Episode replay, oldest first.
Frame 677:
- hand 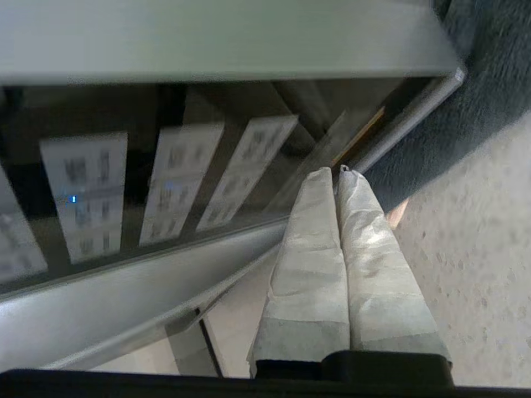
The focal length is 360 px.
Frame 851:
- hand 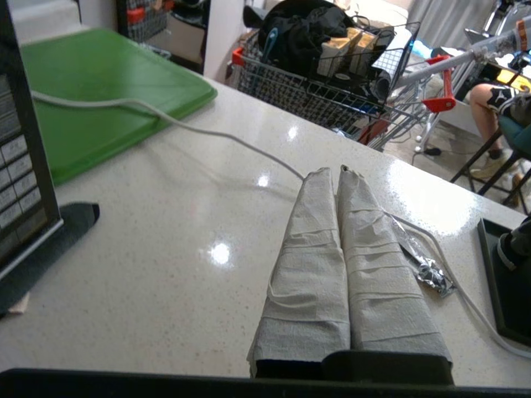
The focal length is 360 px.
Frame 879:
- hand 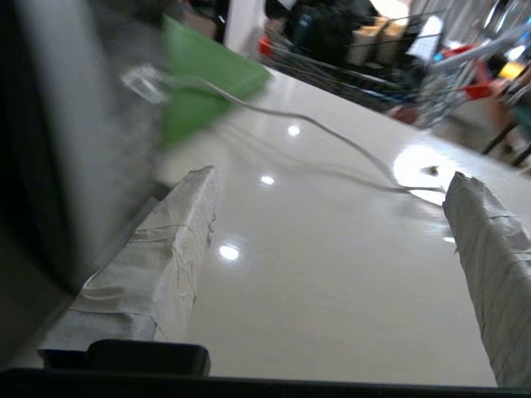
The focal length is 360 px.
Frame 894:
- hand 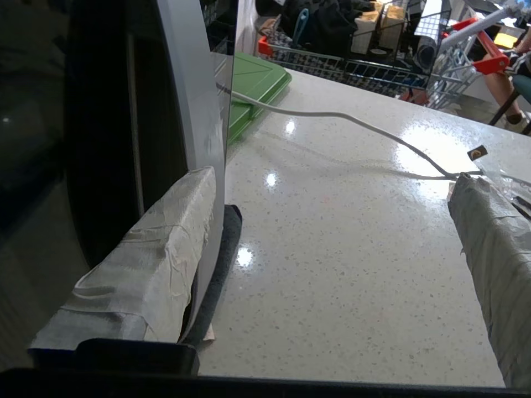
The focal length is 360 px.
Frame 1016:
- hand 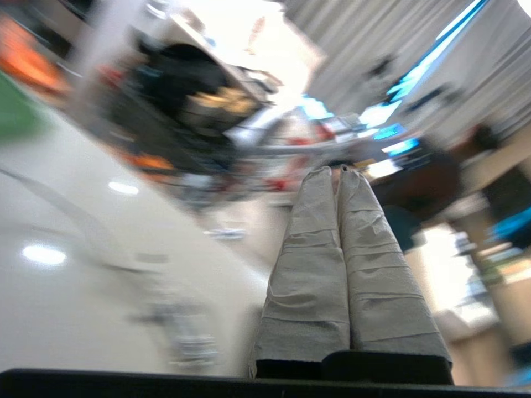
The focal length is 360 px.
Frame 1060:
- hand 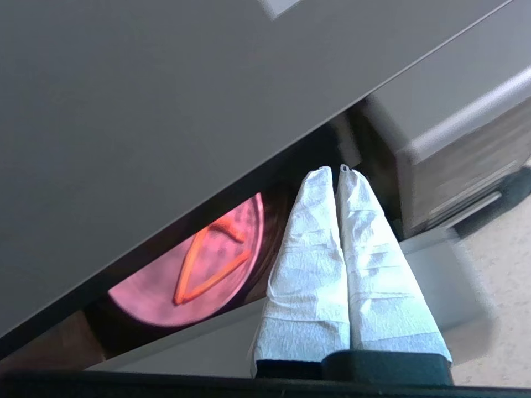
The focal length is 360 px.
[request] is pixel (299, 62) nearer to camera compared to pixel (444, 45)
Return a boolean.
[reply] False
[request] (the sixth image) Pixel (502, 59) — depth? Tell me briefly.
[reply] Maybe 11.3 centimetres.
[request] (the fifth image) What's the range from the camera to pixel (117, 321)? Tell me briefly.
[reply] That's 58.3 centimetres.
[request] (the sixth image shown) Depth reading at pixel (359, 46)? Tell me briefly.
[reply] 13.3 centimetres.
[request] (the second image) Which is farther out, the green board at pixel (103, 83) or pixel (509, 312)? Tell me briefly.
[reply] The green board at pixel (103, 83), I'd say.
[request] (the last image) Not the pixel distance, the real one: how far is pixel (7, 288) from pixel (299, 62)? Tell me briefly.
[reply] 16.3 centimetres
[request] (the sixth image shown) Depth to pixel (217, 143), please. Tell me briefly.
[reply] Estimated at 14.7 centimetres.
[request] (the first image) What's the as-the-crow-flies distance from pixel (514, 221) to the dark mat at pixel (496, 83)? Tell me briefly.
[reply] My estimate is 5.0 centimetres.
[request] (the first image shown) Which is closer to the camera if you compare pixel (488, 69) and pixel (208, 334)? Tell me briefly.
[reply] Pixel (488, 69) sits closer.
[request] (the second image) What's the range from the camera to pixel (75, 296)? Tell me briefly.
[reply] Maybe 39.4 centimetres.
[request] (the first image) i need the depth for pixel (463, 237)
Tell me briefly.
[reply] I'd say 14.1 centimetres.
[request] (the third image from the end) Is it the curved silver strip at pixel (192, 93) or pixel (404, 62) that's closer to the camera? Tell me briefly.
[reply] The curved silver strip at pixel (192, 93) is closest.
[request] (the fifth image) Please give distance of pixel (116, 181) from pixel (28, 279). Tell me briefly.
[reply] approx 26.6 centimetres
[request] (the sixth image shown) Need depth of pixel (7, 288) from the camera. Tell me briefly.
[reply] Approximately 17.0 centimetres.
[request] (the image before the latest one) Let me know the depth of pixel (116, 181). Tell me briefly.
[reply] About 76.9 centimetres from the camera.
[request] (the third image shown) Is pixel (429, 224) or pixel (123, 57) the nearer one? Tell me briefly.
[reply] Pretty sure it's pixel (123, 57).
